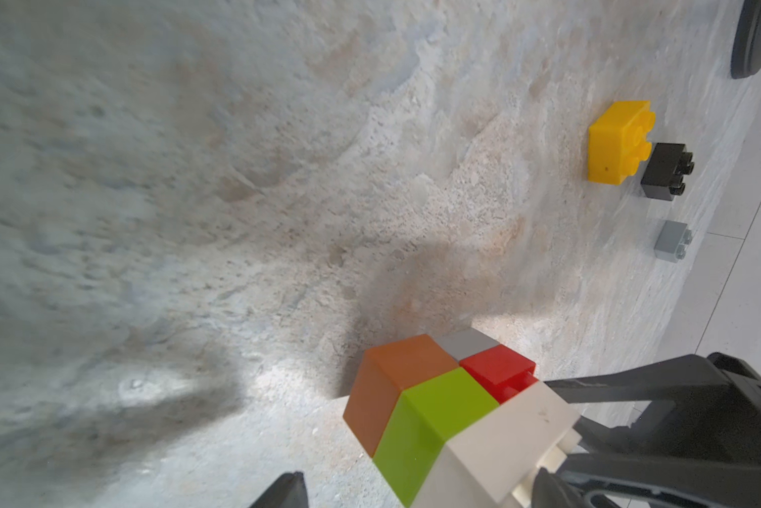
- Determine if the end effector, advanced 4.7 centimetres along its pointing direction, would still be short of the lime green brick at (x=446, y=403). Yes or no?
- no
